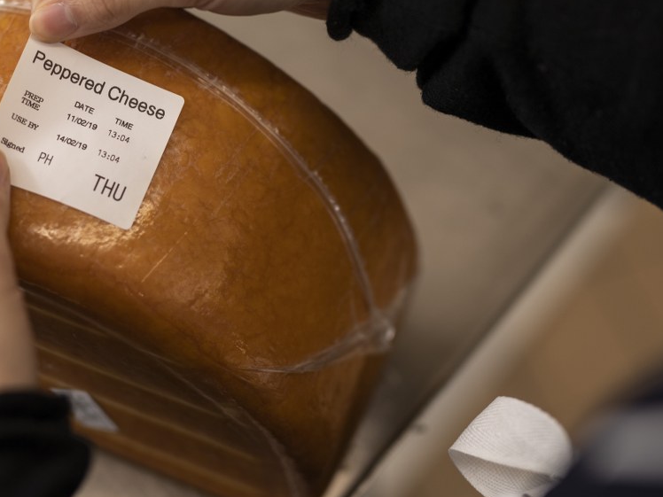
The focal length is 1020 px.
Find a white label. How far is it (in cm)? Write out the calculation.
Position in the image: (81, 130)
Edge pixels: (9, 84), (152, 175)
Span in pixels = √((152 − 9)² + (175 − 84)²) = 169 px
Actual span ≈ 6.0 cm
Distance = focal length × actual span / span in pixels = 1020 × 6.0 / 169 = 36.2 cm
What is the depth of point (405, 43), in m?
0.355
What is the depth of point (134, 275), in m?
0.361
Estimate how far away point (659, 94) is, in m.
0.329
